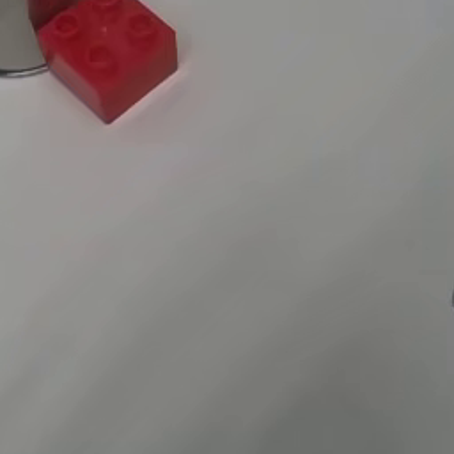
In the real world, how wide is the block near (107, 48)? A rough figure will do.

0.04 metres

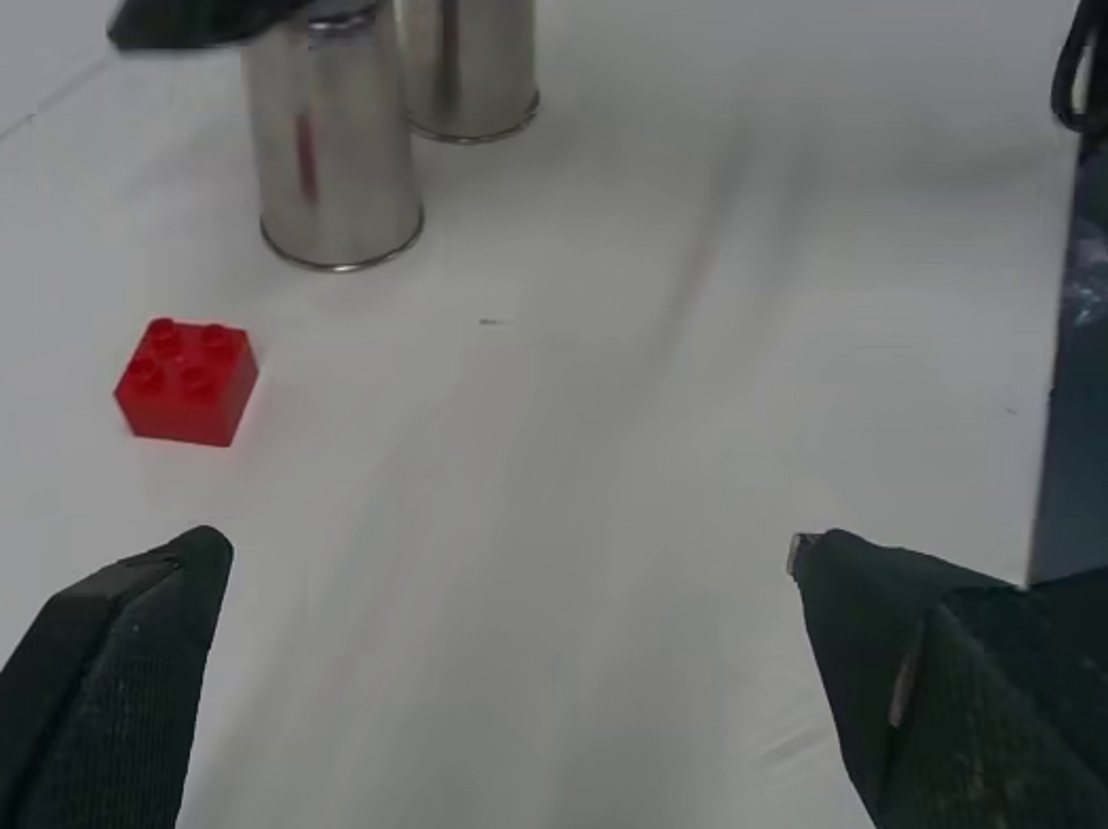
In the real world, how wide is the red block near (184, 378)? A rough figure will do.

0.04 metres

